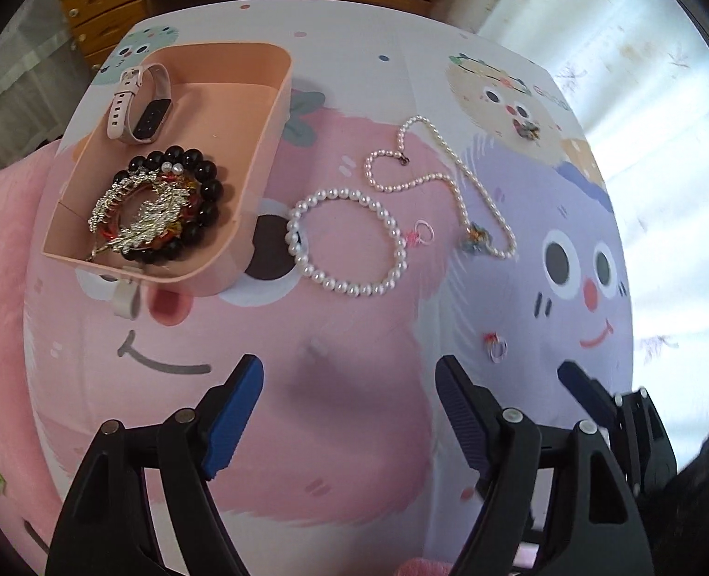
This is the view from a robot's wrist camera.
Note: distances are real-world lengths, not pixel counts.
* **measured distance the spot at pixel (303, 463) to the spot at pixel (350, 296):** 11cm
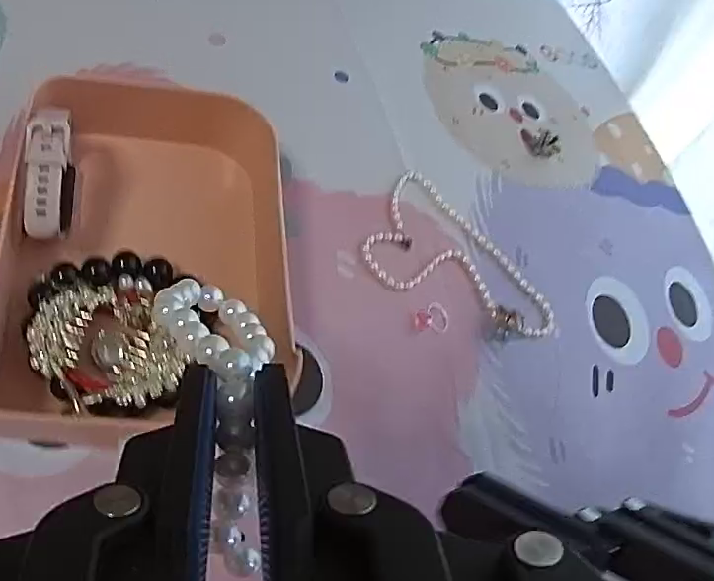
* **measured distance the spot at pixel (639, 271) to the spot at pixel (520, 12):** 30cm
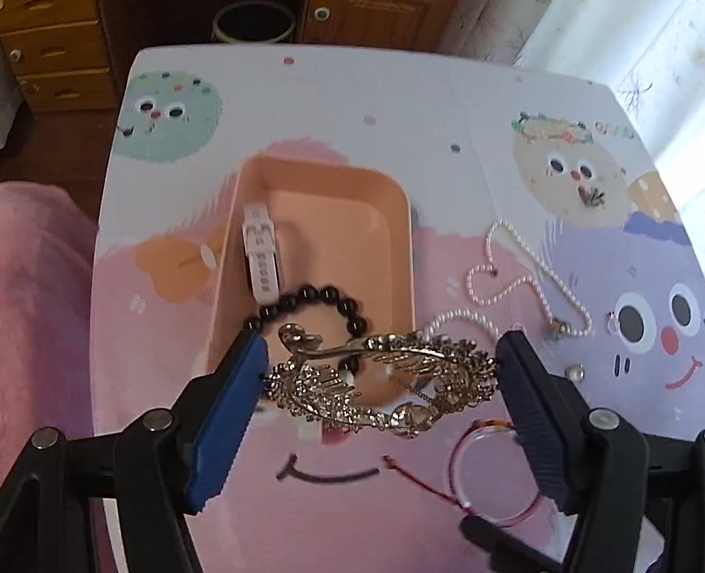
* **measured distance the spot at pixel (109, 285) to the spot at pixel (367, 203):** 23cm
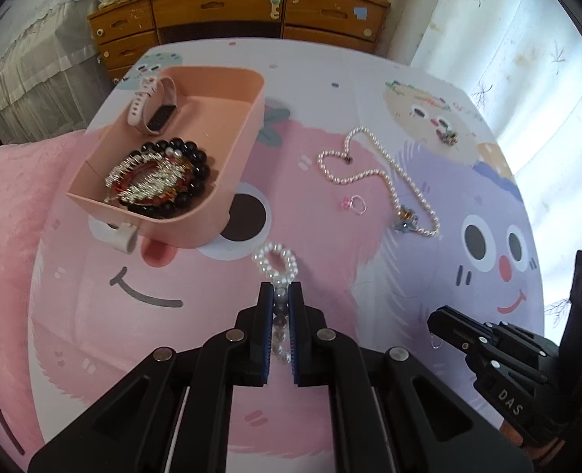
* **measured distance the spot at pixel (395, 329) to the spot at pixel (121, 273):** 23cm
